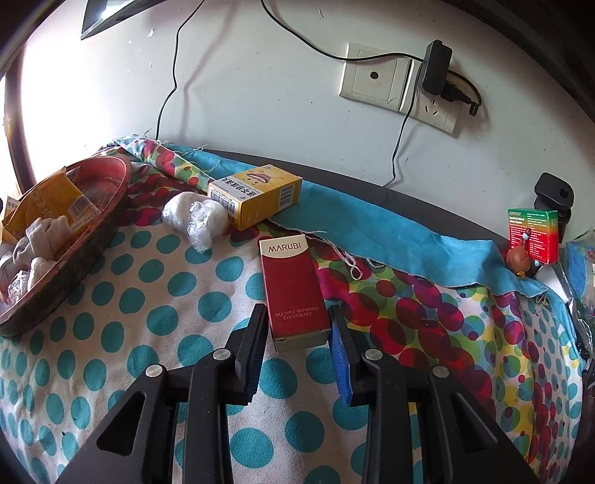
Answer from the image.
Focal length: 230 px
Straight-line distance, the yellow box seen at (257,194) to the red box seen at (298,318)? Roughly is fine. About 13 cm
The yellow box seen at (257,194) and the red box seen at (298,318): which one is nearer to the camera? The red box
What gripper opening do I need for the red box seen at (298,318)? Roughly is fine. About 3 cm
